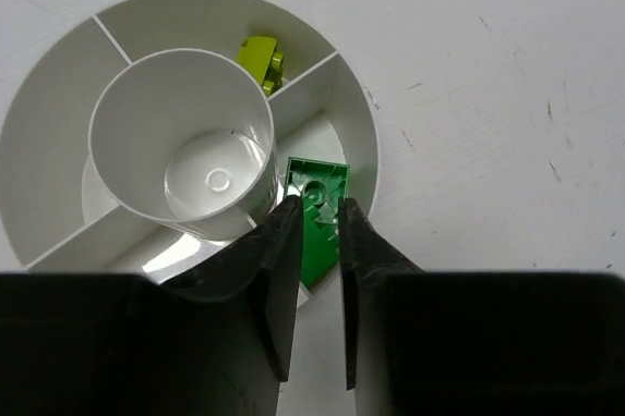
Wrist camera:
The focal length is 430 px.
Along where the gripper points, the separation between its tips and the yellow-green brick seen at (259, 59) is 8.1 cm.
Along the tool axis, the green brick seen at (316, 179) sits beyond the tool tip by 4.9 cm.
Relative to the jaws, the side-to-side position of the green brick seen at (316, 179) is 0.4 cm left.
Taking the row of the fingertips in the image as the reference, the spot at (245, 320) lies below it.
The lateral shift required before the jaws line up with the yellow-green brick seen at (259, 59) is 3.1 cm left.
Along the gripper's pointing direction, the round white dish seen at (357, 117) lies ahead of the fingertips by 6.5 cm.
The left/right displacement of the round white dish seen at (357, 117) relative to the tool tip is 1.5 cm right.
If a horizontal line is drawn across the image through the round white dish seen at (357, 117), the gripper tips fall below it.
